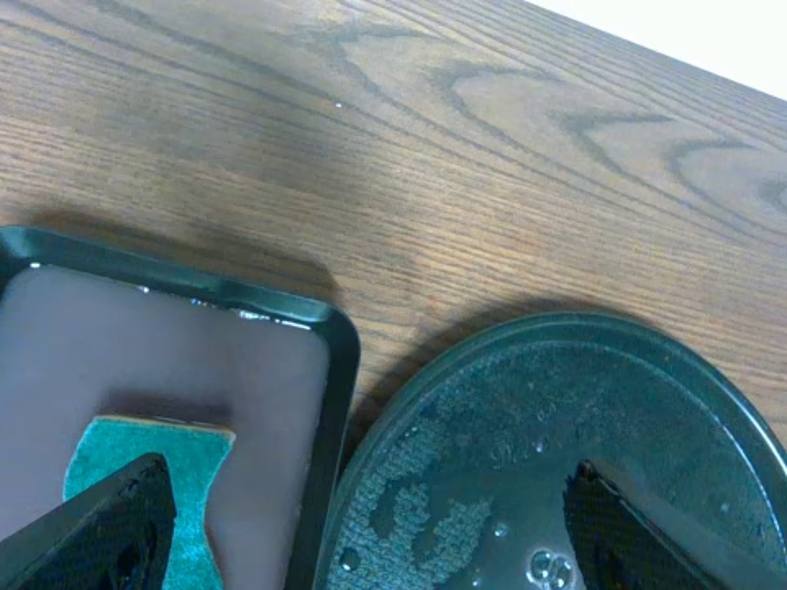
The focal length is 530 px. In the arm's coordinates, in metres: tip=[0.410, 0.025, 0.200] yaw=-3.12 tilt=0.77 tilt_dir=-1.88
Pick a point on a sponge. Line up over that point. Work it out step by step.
Sponge: pixel (195, 451)
Where the gripper would land: (252, 454)
Offset right in the picture ≈ -0.029 m
Offset up in the picture ≈ 0.002 m
Picture right, in the arm's axes = (cos(yaw), sin(yaw)) = (cos(-3.12), sin(-3.12)) = (-1.000, -0.022)
Picture up, in the arm's axes = (-sin(yaw), cos(yaw)) = (0.022, -1.000)
Move = offset right × picture right + offset up × picture up = -0.029 × (-1.000, -0.022) + 0.002 × (0.022, -1.000) = (0.029, -0.001) m
New position = tip + move = (0.410, 0.025) + (0.029, -0.001) = (0.439, 0.024) m
Distance to move = √(0.029² + (-0.001)²) = 0.029 m
Lined up to begin with (within 0.02 m)? 0.029 ≥ 0.02, so no
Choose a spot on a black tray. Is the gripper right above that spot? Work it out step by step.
Black tray: pixel (333, 394)
Where the gripper would land: (252, 454)
Offset right in the picture ≈ 0.042 m
Offset up in the picture ≈ 0.033 m
Picture right, in the arm's axes = (cos(yaw), sin(yaw)) = (cos(-3.12), sin(-3.12)) = (-1.000, -0.022)
Picture up, in the arm's axes = (-sin(yaw), cos(yaw)) = (0.022, -1.000)
Move = offset right × picture right + offset up × picture up = 0.042 × (-1.000, -0.022) + 0.033 × (0.022, -1.000) = (-0.041, -0.034) m
New position = tip + move = (0.410, 0.025) + (-0.041, -0.034) = (0.369, -0.009) m
Distance to move = √((-0.041)² + (-0.034)²) = 0.053 m
Lined up (within 0.02 m)? 0.053 ≥ 0.02, so no
